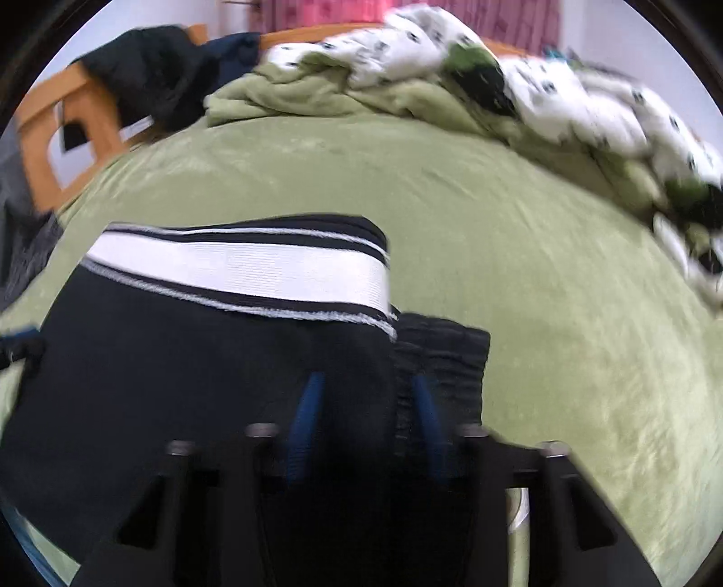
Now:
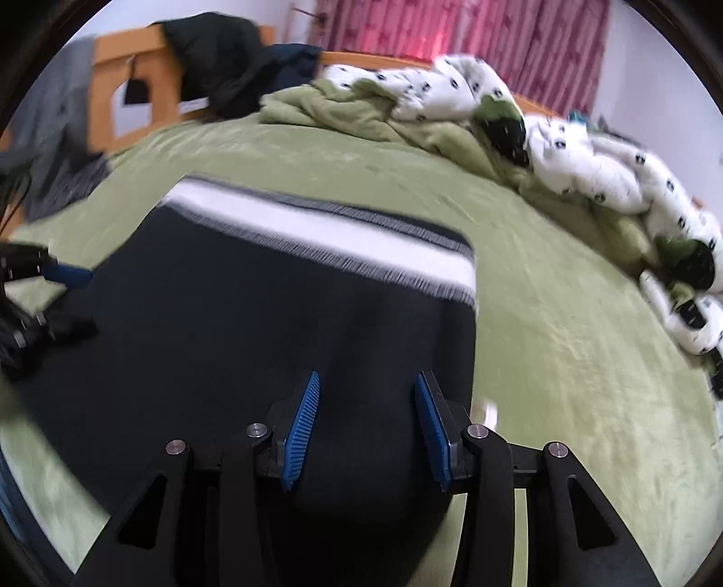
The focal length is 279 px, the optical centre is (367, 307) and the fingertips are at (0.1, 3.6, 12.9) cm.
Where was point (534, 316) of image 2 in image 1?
[566, 314]
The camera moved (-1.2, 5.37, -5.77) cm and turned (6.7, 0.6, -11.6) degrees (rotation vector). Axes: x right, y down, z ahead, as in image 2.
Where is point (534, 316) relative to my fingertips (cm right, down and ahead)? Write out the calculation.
Same point in image 1: (566, 314)
Lens distortion: too large to triangulate
Depth ≈ 25.3 cm
Right of the camera ≈ 17.5 cm
Down from the camera ≈ 1.0 cm
From the fingertips = (right, down, depth) - fingertips = (17.5, 1.0, 25.3) - (0.1, 3.6, 12.9) = (17.4, -2.6, 12.4) cm
Would the fingertips close on that exact spot? no
